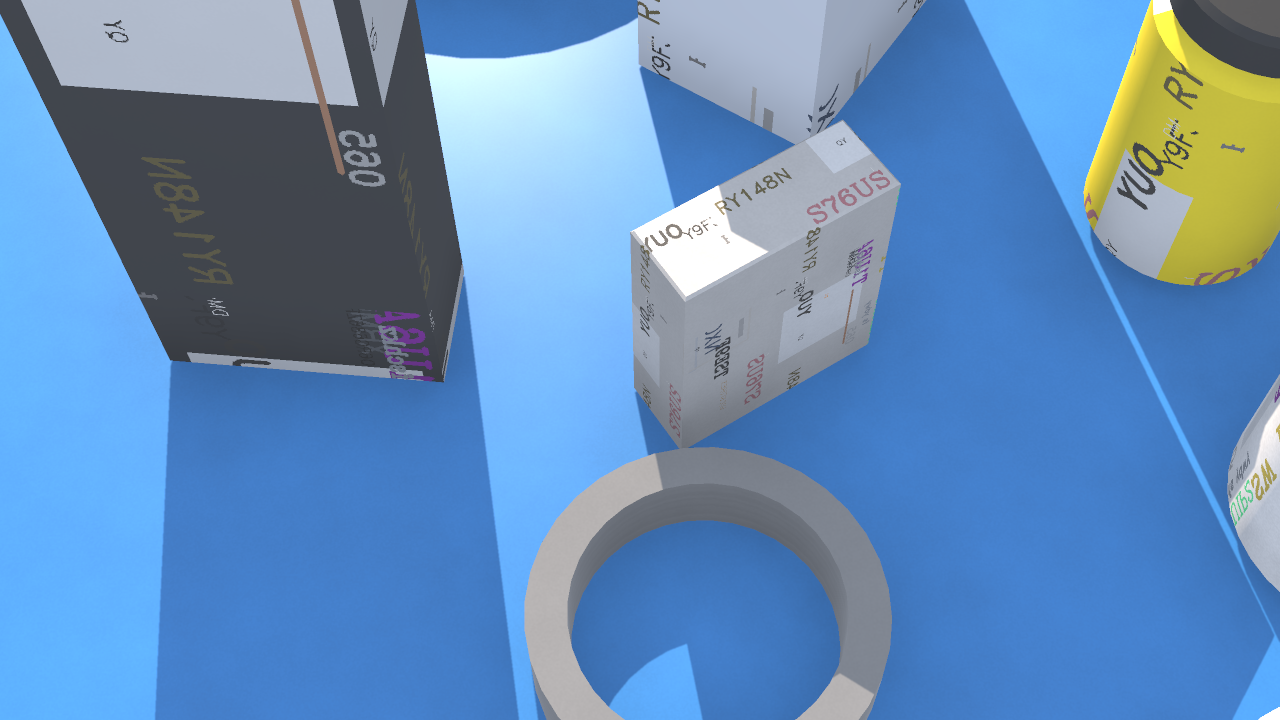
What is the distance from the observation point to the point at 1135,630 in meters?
0.469

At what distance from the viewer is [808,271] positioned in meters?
0.455

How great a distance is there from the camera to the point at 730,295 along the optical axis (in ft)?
1.442

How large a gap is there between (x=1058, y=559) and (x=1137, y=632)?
1.17 inches

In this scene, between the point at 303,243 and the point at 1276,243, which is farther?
the point at 1276,243

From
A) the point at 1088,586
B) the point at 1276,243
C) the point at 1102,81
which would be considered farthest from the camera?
the point at 1102,81

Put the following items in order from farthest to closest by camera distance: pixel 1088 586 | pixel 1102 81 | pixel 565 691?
pixel 1102 81 > pixel 1088 586 > pixel 565 691

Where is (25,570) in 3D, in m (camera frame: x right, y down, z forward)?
(-0.178, 0.061, 0.482)

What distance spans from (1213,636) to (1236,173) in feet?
0.431

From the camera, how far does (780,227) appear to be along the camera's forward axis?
43.9cm

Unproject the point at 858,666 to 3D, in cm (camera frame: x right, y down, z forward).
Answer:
(5.8, 8.1, 43.9)

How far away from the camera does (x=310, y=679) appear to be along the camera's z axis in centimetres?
46.4

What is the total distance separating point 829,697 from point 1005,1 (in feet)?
0.916

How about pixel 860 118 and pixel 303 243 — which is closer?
pixel 303 243

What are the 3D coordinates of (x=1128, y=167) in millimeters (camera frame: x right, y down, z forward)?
(147, -58, 498)

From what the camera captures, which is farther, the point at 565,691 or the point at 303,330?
the point at 303,330

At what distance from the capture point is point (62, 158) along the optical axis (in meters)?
0.559

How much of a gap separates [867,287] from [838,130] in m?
0.053

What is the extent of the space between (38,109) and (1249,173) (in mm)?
394

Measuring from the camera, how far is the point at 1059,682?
18.15 inches

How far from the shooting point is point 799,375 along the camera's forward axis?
506mm

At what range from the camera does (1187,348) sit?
517mm
